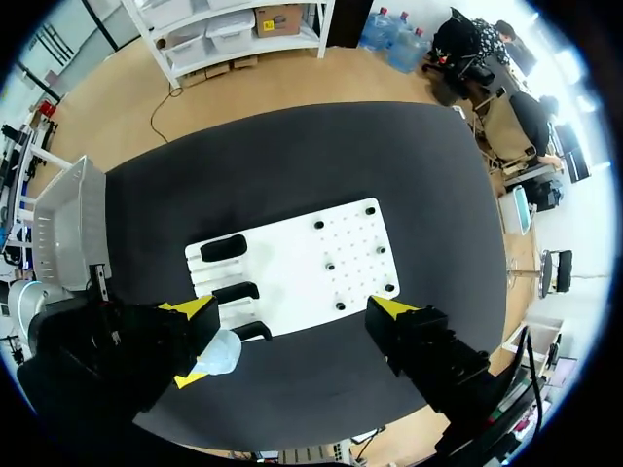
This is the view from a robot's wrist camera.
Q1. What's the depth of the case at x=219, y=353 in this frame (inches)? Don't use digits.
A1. four inches

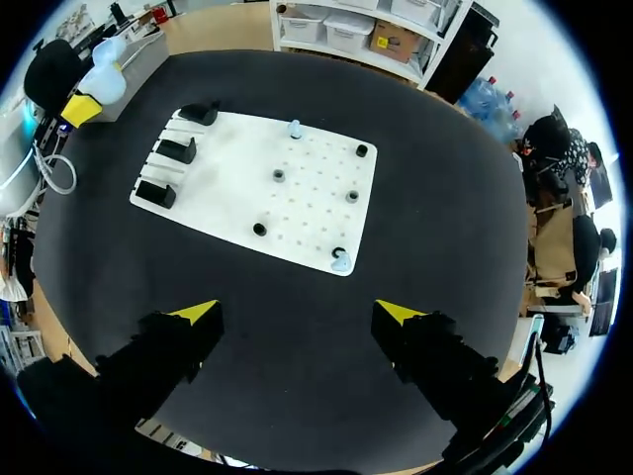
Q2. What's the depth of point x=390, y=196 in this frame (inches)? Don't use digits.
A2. nine inches

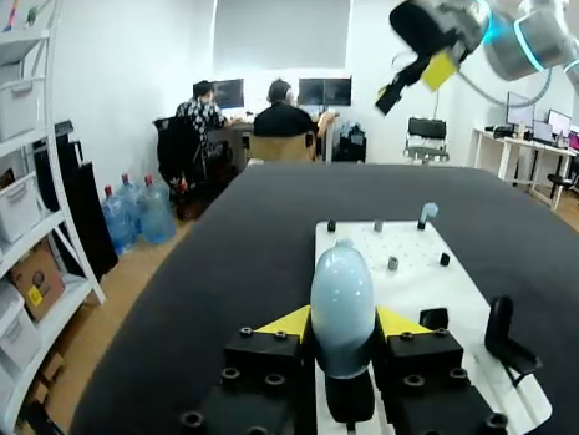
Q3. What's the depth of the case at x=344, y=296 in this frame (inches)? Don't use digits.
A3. three inches

